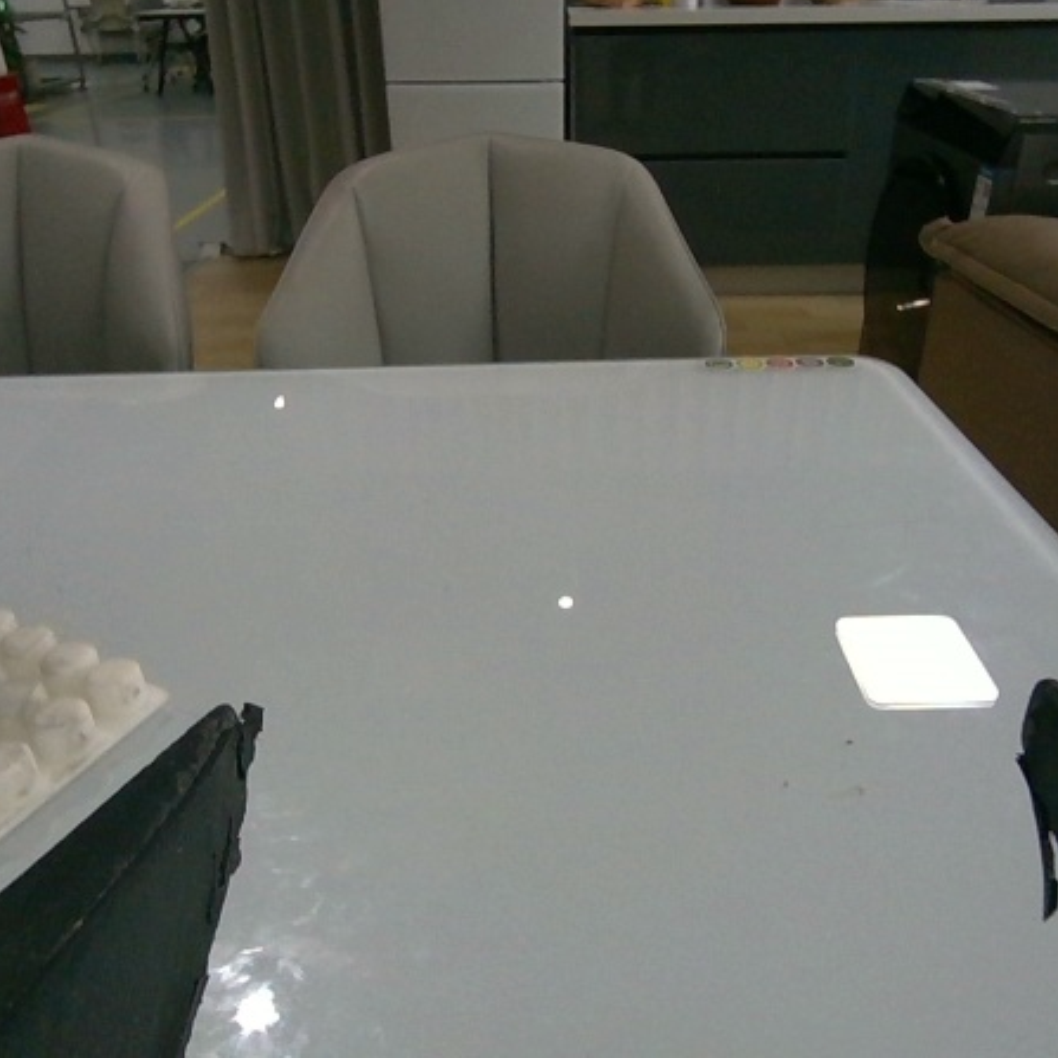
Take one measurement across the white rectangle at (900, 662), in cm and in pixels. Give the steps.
Physical span ≈ 7.3 cm
Opposite edges: (848, 662), (981, 662)
Span in the image = 981 - 848 = 133 px
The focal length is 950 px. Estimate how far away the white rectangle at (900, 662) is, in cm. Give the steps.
Depth = focal length × physical span / span in the image = 950 × 7.3 / 133 = 52.1 cm
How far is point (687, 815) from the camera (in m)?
0.423
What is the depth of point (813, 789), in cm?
43.6
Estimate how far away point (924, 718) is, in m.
0.476
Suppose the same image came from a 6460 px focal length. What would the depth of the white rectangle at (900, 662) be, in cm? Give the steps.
Depth = focal length × physical span / span in the image = 6460 × 7.3 / 133 = 354.6 cm
